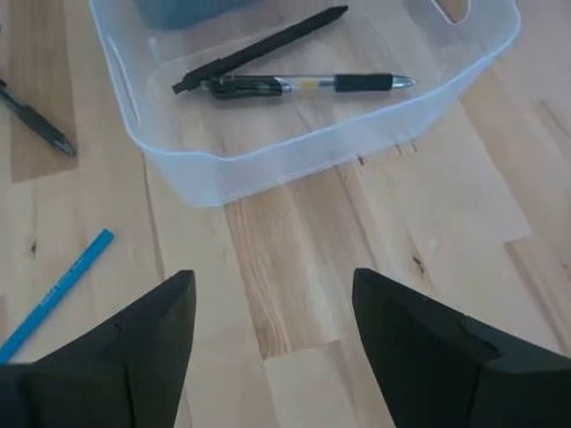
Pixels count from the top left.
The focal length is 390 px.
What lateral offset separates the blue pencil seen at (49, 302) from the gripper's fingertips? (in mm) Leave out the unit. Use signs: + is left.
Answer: 119
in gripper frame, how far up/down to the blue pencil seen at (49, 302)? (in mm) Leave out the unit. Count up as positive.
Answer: -68
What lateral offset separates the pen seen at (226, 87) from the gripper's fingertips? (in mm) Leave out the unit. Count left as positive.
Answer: 18
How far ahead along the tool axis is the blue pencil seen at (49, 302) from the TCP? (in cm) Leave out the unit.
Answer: 9.4
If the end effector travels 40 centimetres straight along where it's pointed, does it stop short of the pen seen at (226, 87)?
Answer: no
